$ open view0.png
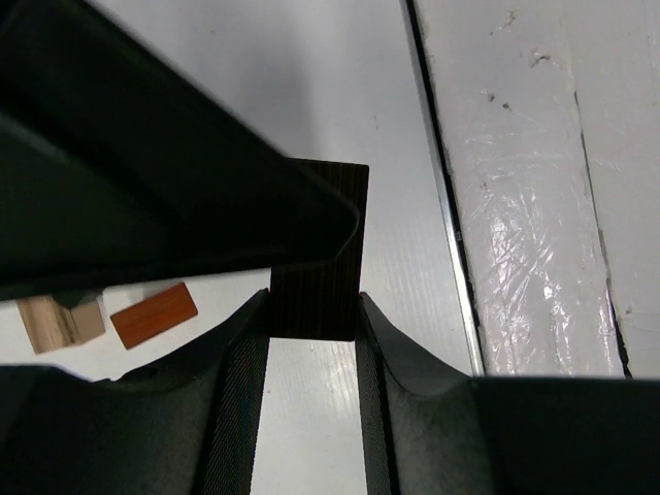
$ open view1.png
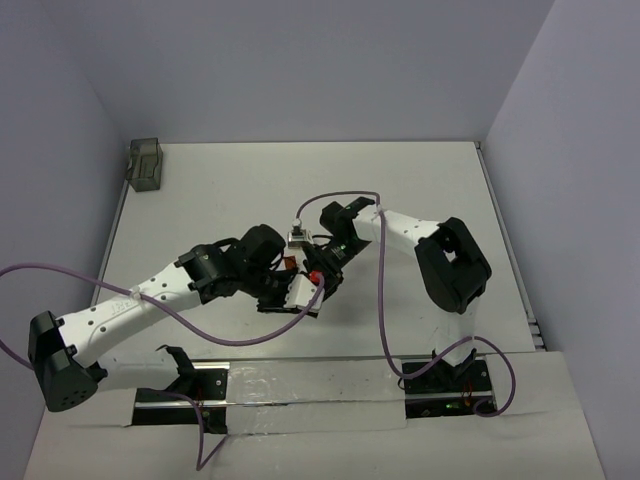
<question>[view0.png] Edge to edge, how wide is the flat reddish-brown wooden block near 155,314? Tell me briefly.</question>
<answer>About 3.1 cm.</answer>
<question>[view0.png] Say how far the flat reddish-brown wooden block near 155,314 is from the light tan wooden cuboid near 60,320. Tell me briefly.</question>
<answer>The distance is about 7.0 cm.</answer>
